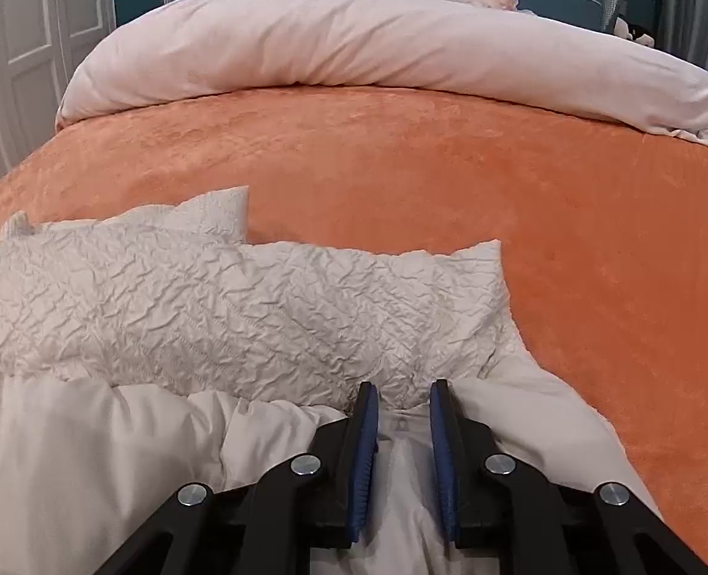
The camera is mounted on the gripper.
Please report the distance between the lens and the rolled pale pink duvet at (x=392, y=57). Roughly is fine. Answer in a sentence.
The scene depth at the rolled pale pink duvet at (x=392, y=57) is 0.52 m.
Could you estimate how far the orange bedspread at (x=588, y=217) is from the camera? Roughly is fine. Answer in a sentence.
The orange bedspread at (x=588, y=217) appears at a camera distance of 0.26 m.
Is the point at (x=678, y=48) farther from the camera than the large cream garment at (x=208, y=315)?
yes
